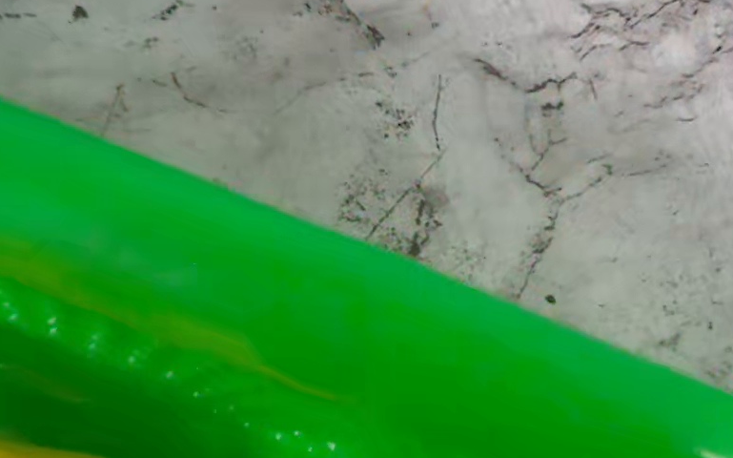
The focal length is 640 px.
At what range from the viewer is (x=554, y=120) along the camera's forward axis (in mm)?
192

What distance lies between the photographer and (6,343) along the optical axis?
0.156 metres

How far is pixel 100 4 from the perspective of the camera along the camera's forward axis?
0.195 metres

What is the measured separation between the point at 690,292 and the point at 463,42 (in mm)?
100

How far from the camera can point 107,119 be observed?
18.7cm

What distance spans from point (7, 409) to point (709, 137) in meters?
0.205

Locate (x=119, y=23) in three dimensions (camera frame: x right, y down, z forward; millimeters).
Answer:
(-67, -53, 193)

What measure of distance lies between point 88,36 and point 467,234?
116 mm

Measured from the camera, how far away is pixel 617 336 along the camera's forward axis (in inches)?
7.01

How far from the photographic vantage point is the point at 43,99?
0.615ft

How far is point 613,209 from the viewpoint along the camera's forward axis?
0.186m

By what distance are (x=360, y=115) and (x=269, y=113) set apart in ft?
0.084

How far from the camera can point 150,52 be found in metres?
0.192

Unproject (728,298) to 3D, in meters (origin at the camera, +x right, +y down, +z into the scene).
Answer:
(0.112, 0.020, 0.182)

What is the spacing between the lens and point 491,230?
0.600 ft

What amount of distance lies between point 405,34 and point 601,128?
0.217ft

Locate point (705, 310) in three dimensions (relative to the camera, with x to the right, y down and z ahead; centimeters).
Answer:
(10.4, 2.3, 18.1)

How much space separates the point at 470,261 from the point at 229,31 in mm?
93
